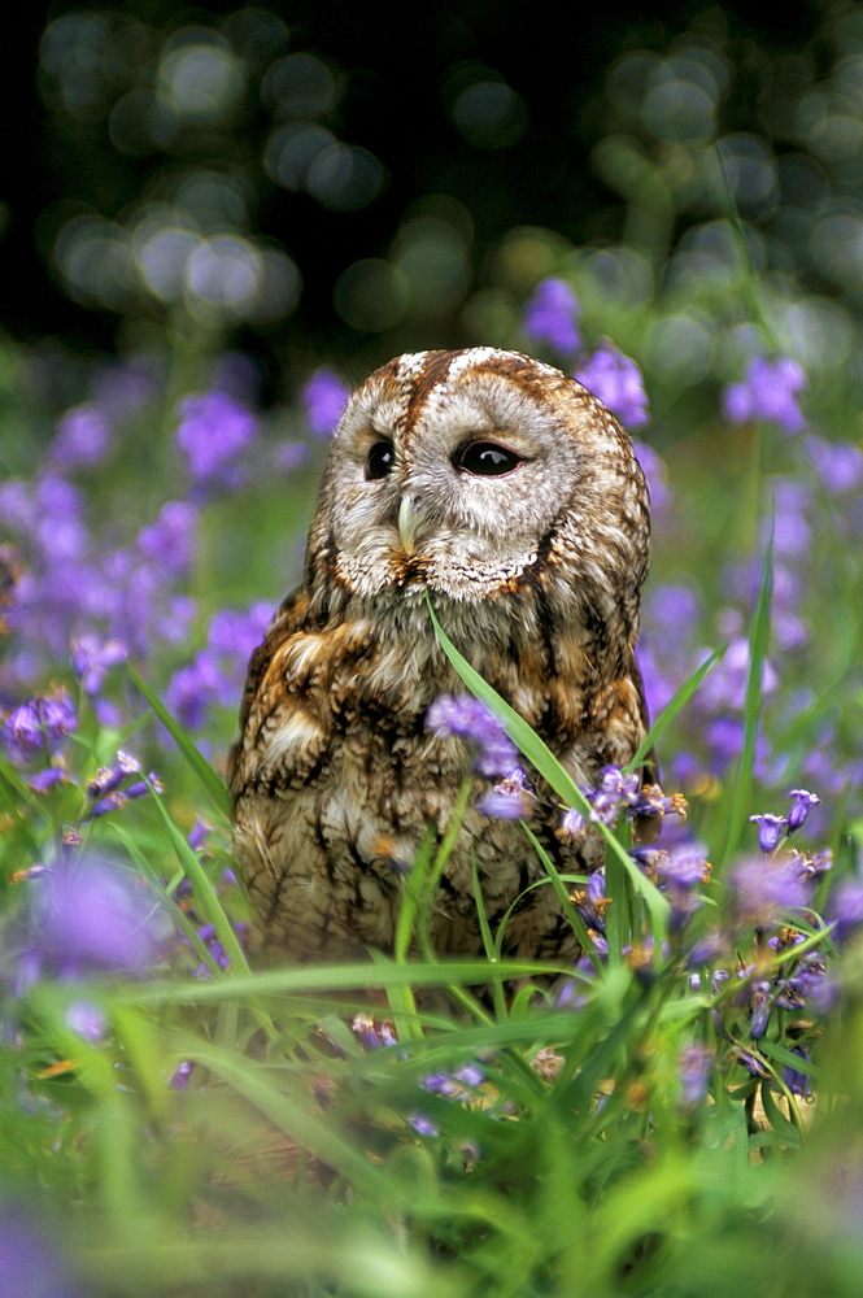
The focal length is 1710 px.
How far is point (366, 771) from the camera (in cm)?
78.7
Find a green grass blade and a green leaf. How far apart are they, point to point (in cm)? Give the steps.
Green grass blade: at (752, 705), depth ≈ 76.2 cm
Green leaf: at (553, 772), depth ≈ 69.6 cm
Offset in the image plane ≈ 9.6 cm
Depth offset = 76.2 − 69.6 = 6.6 cm
Total distance = √(offset in the image plane² + depth offset²) = √(9.6² + 6.6²) = 11.6 cm
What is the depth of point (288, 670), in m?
0.84
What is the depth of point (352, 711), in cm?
79.6
